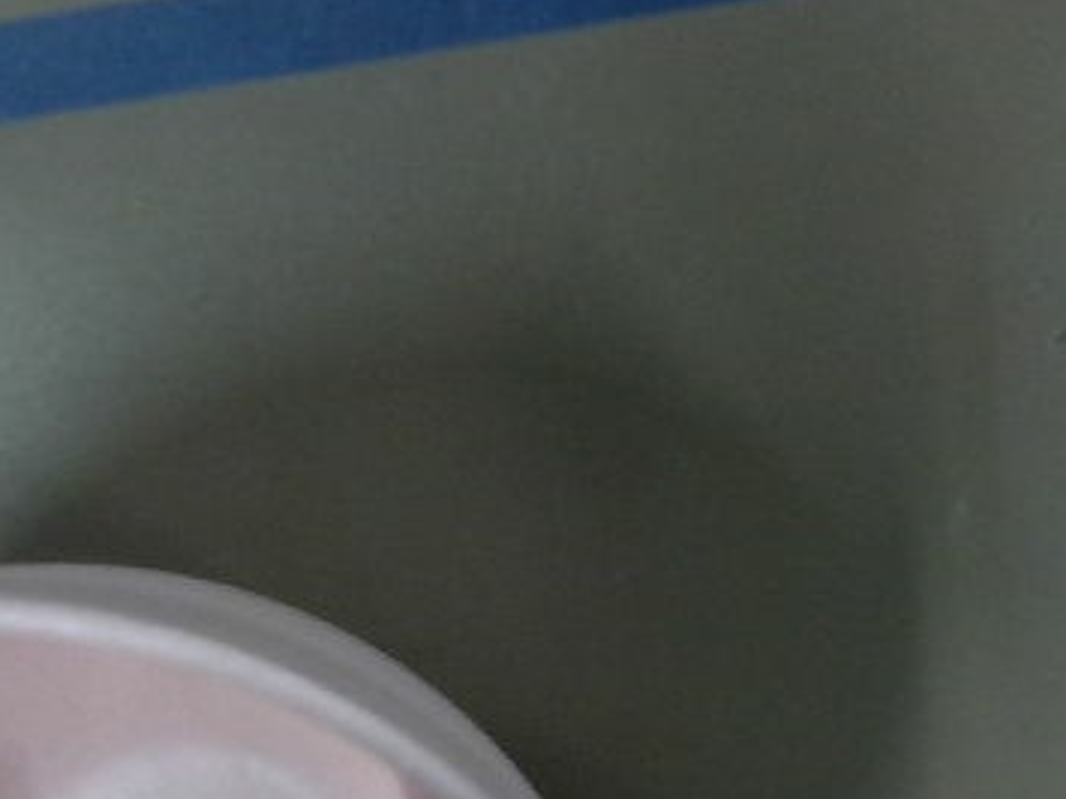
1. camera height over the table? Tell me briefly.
The lens's height over the table is 6.1 inches.
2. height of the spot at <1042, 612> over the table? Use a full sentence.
Relative to the table, the height of the spot at <1042, 612> is 0.0 inches.
